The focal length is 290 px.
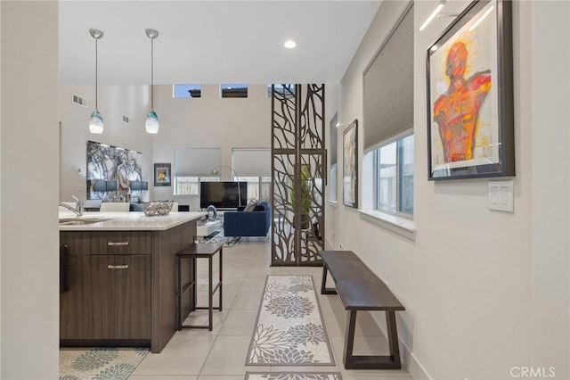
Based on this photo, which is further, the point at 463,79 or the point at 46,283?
the point at 463,79

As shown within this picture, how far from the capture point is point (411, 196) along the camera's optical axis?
2.30 meters

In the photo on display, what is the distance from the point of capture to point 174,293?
239 cm

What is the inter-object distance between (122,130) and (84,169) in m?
2.15

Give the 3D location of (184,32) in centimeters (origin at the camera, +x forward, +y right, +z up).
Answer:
(291, -101, 158)

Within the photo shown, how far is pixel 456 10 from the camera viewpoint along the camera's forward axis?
1.35 m

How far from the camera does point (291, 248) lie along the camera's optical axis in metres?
4.80

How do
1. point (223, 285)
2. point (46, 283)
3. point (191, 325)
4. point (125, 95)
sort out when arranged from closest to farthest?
point (46, 283), point (191, 325), point (223, 285), point (125, 95)

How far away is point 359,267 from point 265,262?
2385mm

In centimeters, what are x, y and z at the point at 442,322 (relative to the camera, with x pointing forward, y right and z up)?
(152, 83, -70)

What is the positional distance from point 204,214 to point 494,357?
105 inches

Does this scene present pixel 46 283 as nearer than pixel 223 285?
Yes

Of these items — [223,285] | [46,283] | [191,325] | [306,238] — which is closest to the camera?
[46,283]

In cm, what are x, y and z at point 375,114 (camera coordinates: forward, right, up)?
(266, 83, 69)

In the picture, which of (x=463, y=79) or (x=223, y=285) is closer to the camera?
(x=463, y=79)

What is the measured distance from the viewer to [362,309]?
5.80 ft

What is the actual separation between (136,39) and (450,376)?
3.83 metres

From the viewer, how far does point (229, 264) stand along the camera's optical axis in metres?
4.61

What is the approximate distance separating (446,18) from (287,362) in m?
2.27

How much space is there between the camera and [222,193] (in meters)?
8.89

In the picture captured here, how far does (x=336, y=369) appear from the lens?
1.92m

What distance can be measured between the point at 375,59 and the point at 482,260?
6.88 ft

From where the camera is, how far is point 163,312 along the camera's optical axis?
2178 mm
